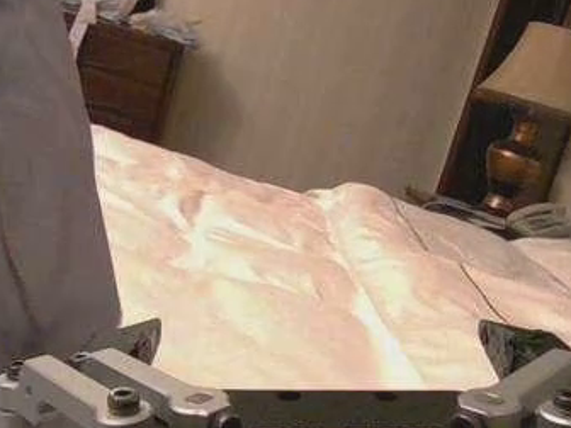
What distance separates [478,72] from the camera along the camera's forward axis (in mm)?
3703

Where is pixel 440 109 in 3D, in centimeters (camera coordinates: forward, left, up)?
(384.7, -90.5, 61.1)

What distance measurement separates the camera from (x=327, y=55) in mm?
3706

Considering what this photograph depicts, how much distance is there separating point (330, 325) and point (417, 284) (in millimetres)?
199

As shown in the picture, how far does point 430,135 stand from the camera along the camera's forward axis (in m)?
3.876

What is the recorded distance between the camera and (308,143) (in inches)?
150.33

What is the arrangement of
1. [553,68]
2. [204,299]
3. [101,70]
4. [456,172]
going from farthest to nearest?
1. [456,172]
2. [101,70]
3. [553,68]
4. [204,299]

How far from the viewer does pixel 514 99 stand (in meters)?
2.391

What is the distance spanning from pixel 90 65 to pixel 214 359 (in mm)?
2719

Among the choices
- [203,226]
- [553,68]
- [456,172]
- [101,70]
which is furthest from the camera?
[456,172]

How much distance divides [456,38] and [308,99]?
3.015 feet

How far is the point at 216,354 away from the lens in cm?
67.3

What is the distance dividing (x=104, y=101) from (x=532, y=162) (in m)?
1.935

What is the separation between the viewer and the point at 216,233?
1.102 meters

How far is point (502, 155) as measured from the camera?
2514 millimetres

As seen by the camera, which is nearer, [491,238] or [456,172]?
[491,238]

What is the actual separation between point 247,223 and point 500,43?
2882 millimetres

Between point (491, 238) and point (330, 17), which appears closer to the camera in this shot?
point (491, 238)

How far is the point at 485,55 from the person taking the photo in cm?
368.4

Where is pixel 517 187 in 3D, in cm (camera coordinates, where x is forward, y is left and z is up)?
(253.3, -88.7, 10.2)

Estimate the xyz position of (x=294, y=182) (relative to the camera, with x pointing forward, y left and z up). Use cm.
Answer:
(387.5, -5.4, 18.6)

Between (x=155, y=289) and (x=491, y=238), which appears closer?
(x=155, y=289)

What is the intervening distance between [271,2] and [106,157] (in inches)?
94.83
